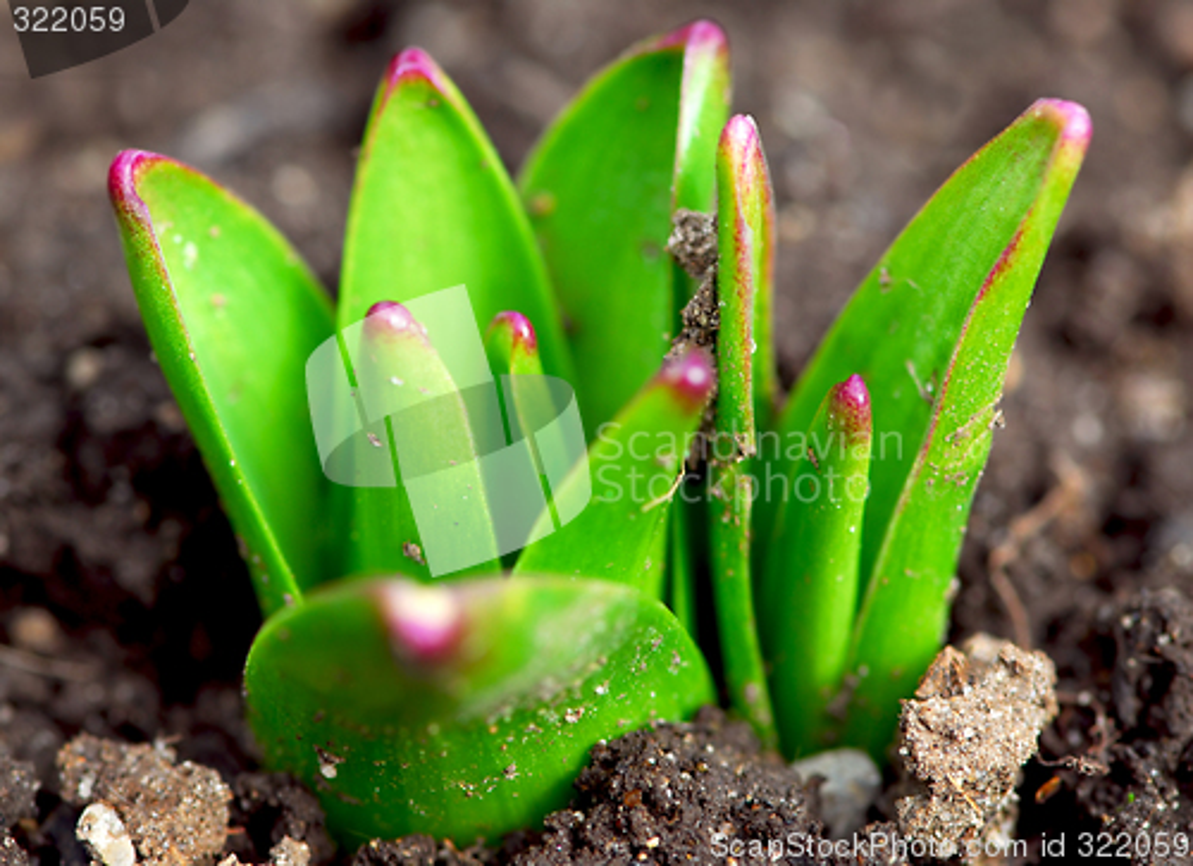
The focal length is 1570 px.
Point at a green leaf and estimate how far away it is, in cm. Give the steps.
Position in the image: (938, 387)
Edge pixels: (848, 740), (1034, 106)
Size in pixels = sqrt((1034 - 848)^2 + (740 - 106)^2) = 661 px
True size: about 6.1 cm
Distance from the camera = focal length * true size / size in pixels = 1570 * 6.1 / 661 = 14.5 cm
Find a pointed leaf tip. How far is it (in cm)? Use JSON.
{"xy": [421, 621], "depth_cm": 11.0}
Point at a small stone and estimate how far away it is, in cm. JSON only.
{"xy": [843, 788], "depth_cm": 15.6}
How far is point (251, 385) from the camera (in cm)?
15.4
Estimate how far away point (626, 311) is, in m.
0.162
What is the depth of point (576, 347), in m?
0.167
